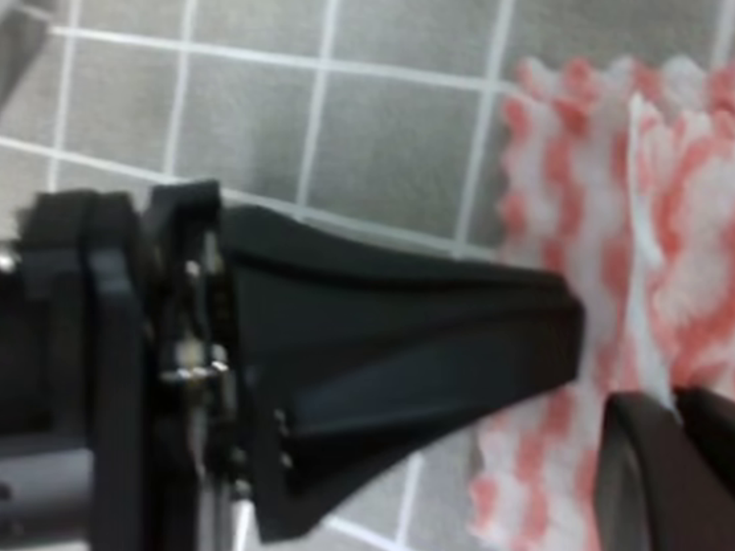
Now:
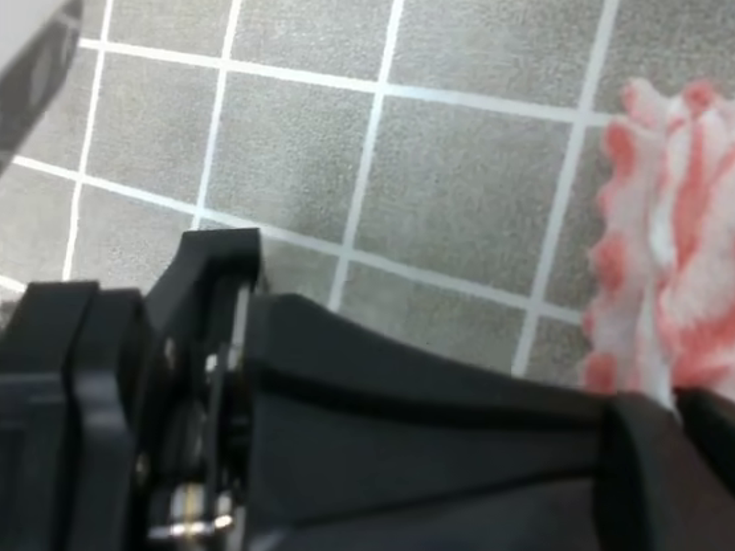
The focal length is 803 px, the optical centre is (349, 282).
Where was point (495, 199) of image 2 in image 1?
[423, 158]
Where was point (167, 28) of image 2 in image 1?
[131, 15]
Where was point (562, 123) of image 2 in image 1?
[474, 91]
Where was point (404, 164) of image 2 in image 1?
[345, 131]
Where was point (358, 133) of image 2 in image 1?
[305, 104]
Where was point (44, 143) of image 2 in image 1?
[20, 123]
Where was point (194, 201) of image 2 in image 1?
[162, 171]
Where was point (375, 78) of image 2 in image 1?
[318, 56]
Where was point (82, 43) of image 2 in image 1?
[51, 29]
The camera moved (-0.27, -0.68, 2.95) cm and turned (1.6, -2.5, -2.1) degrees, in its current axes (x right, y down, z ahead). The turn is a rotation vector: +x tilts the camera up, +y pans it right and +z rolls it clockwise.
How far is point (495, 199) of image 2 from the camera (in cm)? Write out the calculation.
Match in image 1: (423, 158)
Lens distortion: small
Without the rotation = (423, 158) rotated by (-1.6, 2.5, 2.1) degrees = (462, 184)
Shift in x = 462 - 495 = -33 px
Pixels from centre = 462 - 349 = 113 px
Depth = (focal length * move right - pixels from centre * move ahead) / shift = (803 * (-0.27) - 113 * 2.95) / (-33) = (-216.81 - 333.35) / (-33) = -550.16 / (-33) = 16.7 cm
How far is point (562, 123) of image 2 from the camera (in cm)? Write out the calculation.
Match in image 1: (474, 91)
Lens distortion: small
Without the rotation = (474, 91) rotated by (-1.6, 2.5, 2.1) degrees = (516, 118)
Shift in x = 516 - 562 = -46 px
Pixels from centre = 516 - 349 = 167 px
Depth = (focal length * move right - pixels from centre * move ahead) / shift = (803 * (-0.27) - 167 * 2.95) / (-46) = (-216.81 - 492.65) / (-46) = -709.46 / (-46) = 15.4 cm
